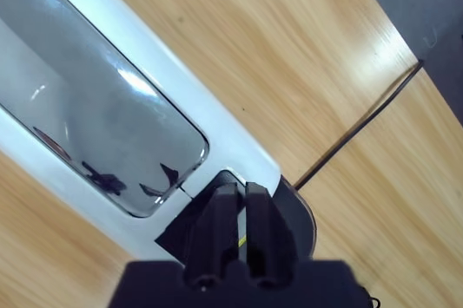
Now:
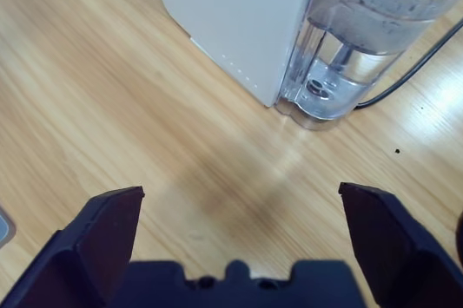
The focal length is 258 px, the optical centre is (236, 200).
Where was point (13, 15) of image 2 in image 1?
out of view
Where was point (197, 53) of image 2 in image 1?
hidden
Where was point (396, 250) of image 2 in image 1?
on the gripper
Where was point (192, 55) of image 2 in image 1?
hidden
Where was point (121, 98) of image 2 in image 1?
[34, 225]
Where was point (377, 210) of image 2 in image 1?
on the gripper
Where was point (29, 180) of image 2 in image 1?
out of view
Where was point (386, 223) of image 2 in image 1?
on the gripper
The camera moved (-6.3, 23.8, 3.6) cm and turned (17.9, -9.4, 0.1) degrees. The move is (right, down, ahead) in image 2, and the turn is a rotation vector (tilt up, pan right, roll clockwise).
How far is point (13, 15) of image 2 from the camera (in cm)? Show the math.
Match in image 1: out of view, so can't triangulate
Depth ~ 29.4 cm
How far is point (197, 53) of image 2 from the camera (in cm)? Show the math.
Match in image 1: hidden, so can't triangulate
Depth ~ 29.3 cm
